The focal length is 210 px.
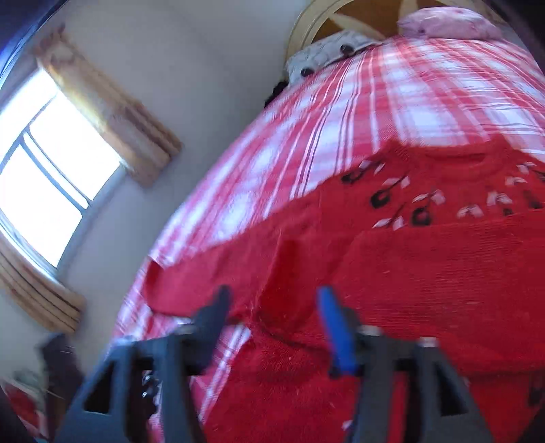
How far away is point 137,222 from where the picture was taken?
1.183 meters

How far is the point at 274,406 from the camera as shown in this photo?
0.405 feet

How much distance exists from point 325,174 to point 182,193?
1.335 meters

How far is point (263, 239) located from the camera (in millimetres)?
267

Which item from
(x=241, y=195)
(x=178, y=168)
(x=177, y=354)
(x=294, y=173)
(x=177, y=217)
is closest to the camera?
(x=177, y=354)

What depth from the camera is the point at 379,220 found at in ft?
0.574

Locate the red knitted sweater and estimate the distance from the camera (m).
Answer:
(425, 272), 0.122 m

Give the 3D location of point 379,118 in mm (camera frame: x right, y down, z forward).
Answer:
(170, -188, 269)

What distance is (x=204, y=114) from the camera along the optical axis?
55.73 inches

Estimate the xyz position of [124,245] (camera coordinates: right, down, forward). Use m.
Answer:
(-0.992, 0.071, 1.130)

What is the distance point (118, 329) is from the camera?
1.334 ft

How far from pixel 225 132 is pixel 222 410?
1779mm

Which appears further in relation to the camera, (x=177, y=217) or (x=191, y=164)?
(x=191, y=164)

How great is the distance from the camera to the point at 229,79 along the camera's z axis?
1.546 m

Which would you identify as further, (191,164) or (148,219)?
(191,164)

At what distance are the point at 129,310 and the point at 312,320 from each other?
1.665 ft

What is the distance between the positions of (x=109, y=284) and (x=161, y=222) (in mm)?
583

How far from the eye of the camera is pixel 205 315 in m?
0.088
